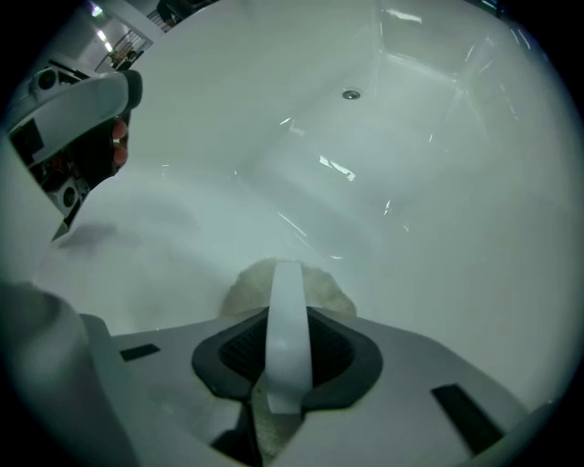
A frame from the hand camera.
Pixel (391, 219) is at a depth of 0.266 metres.
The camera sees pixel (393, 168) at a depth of 0.276 metres.
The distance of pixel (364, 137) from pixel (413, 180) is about 0.185 metres.
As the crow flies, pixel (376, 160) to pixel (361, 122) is 0.161 metres.
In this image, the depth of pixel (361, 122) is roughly 0.325 metres.
